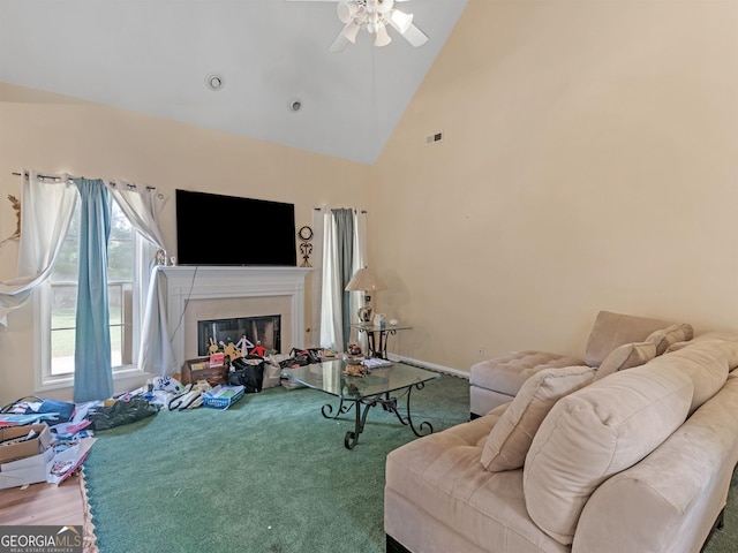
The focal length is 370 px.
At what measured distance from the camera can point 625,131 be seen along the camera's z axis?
323 cm

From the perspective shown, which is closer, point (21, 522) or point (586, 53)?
point (21, 522)

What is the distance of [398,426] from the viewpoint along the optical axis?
3043 millimetres

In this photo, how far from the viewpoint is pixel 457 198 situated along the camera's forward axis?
4543 millimetres

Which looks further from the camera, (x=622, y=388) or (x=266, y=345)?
(x=266, y=345)

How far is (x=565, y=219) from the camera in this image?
362 cm

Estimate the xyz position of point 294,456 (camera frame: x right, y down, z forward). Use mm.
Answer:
(-511, 1241, 2553)

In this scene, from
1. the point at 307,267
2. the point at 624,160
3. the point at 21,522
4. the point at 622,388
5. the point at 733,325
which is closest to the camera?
the point at 622,388

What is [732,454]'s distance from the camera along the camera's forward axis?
1.36 m

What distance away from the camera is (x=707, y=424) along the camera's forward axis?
1281 millimetres

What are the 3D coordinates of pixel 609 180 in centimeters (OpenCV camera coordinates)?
(216, -86, 333)

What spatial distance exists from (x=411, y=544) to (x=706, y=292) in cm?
292

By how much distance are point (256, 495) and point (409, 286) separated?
11.4 feet

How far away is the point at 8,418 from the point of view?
110 inches

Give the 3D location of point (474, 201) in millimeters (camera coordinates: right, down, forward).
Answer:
(1239, -887, 4359)

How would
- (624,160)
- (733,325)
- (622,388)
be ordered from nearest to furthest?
(622,388), (733,325), (624,160)

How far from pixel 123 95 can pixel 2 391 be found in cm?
294

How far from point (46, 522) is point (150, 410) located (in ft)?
4.68

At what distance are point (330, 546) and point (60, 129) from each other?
4165 mm

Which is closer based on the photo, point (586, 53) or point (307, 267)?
point (586, 53)

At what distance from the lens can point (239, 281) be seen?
449 cm

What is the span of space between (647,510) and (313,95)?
187 inches

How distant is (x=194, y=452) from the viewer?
2.64 meters
